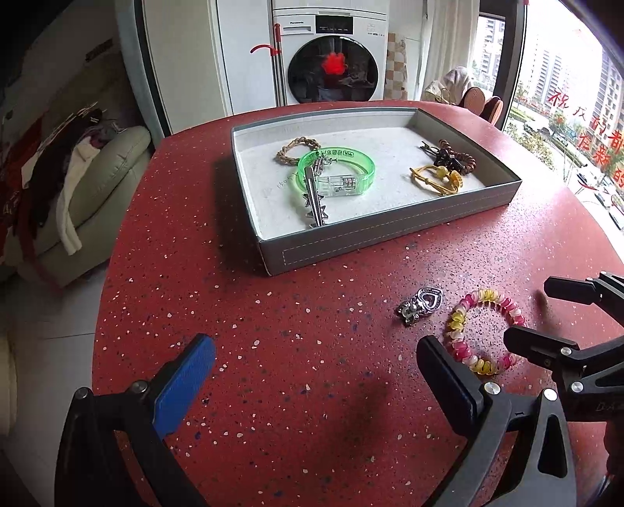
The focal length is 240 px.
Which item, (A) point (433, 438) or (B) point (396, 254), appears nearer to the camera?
(A) point (433, 438)

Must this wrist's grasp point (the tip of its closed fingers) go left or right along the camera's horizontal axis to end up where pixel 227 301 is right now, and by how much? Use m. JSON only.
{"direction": "left", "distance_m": 0.058}

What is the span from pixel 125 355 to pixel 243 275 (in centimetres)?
11.4

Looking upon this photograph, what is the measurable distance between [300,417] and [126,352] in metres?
0.133

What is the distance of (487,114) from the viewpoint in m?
0.692

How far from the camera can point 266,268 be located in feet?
0.504

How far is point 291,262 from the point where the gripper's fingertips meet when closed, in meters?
0.048

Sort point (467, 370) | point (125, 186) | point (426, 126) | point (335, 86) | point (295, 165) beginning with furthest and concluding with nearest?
1. point (335, 86)
2. point (125, 186)
3. point (426, 126)
4. point (295, 165)
5. point (467, 370)

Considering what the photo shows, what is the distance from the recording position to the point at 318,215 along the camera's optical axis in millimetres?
180

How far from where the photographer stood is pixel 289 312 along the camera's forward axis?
0.148 m

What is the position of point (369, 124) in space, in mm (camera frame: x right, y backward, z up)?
(80, -303, 208)

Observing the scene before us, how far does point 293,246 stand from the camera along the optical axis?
14.5 cm

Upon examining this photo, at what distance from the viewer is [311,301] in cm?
15.2

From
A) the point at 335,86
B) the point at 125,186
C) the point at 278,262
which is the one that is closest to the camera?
the point at 278,262

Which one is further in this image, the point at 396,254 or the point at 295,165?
the point at 295,165

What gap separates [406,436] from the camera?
0.099 metres

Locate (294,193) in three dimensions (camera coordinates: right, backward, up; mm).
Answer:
(-18, -210, 66)

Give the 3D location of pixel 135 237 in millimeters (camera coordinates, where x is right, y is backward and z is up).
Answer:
(-186, -198, 30)

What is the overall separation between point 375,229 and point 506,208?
0.631ft

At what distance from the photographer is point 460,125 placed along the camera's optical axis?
363 millimetres

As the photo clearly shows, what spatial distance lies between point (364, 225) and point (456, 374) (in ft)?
0.343

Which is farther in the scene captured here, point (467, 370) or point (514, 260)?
point (514, 260)

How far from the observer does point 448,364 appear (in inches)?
3.13

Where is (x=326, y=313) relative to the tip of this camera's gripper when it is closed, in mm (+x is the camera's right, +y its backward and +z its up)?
(8, -16, 6)

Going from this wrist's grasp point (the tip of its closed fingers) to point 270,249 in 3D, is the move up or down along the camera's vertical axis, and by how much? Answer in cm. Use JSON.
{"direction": "up", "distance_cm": 4.5}

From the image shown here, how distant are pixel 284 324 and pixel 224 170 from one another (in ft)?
0.677

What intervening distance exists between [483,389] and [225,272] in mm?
169
